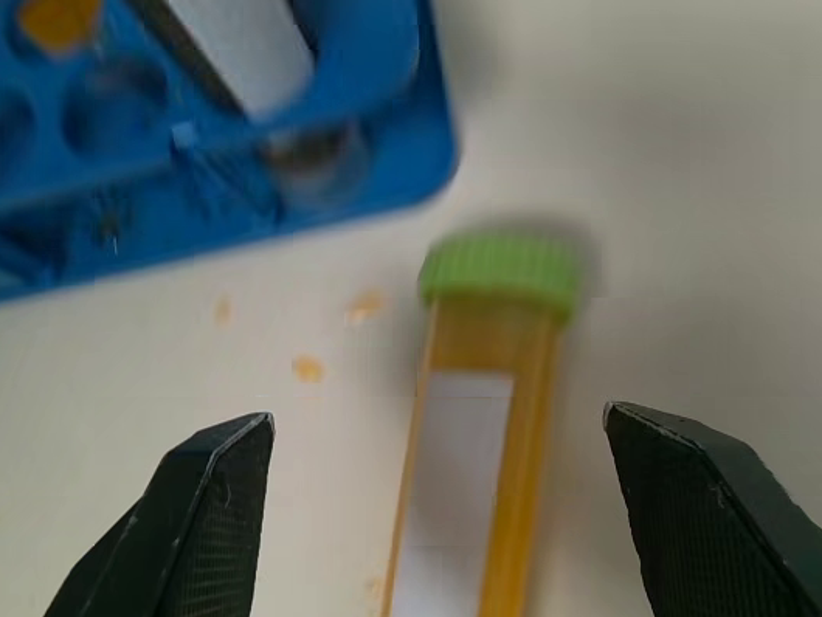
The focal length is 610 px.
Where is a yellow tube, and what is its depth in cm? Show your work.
Position in the image: (501, 290)
Edges: (403, 484), (536, 501)
Apparent size = √((536 - 403)² + (501 - 484)²) = 134 px
True size ≈ 2.7 cm
Depth = focal length × true size / apparent size = 610 × 2.7 / 134 = 12.3 cm
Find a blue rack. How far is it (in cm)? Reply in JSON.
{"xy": [42, 177], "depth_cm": 13.8}
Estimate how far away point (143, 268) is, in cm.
17.8
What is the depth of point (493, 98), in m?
0.160
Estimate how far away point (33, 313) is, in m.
0.187
